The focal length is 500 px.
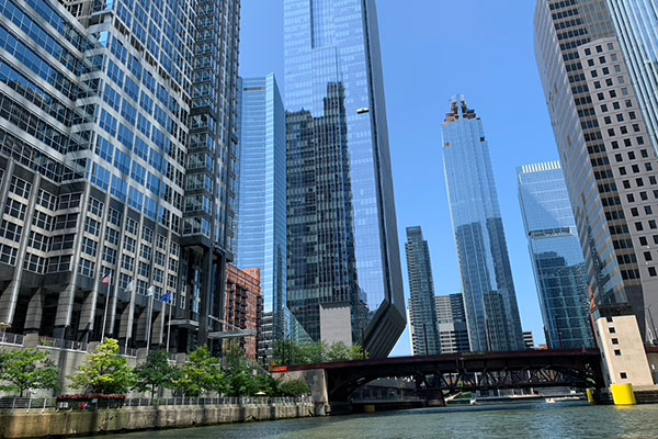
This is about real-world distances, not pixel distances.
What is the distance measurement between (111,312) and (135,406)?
3011 centimetres

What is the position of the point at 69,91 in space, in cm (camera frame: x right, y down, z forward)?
(-4106, -2023, 7856)

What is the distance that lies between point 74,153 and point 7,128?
10798 mm

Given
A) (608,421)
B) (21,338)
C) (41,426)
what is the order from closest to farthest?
(41,426) < (608,421) < (21,338)

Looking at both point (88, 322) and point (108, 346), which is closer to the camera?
point (108, 346)

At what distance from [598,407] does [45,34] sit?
102 meters

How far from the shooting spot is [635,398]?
77.5m

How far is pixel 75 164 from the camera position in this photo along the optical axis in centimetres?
7438

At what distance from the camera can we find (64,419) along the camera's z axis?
39.0 m

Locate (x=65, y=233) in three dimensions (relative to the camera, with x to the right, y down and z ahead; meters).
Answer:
(-37.17, 1.93, 69.94)

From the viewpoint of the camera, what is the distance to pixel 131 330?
77375 mm

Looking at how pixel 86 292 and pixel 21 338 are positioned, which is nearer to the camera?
pixel 21 338

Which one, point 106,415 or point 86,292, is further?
point 86,292

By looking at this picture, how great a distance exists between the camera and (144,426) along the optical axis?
4681cm

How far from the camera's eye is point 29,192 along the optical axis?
6781cm

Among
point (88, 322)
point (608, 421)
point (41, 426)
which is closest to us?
point (41, 426)

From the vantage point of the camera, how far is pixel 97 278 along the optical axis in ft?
236

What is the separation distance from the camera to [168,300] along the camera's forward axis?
67.9 meters

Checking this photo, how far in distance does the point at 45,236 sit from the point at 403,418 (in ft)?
192

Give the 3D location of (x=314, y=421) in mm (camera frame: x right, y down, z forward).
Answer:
(-2025, 27677, 67875)

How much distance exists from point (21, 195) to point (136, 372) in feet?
93.1

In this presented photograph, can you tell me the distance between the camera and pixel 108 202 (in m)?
76.8

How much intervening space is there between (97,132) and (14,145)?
40.7 feet
